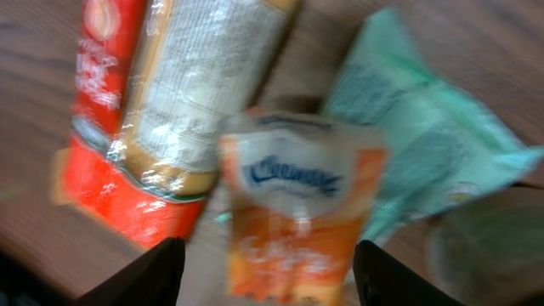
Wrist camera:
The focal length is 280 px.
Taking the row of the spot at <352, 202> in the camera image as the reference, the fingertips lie below it.
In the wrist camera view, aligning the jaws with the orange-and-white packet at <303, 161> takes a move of 1 cm to the right and 3 cm up.
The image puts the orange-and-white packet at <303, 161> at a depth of 8 cm.
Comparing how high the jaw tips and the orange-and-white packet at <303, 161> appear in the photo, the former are lower.
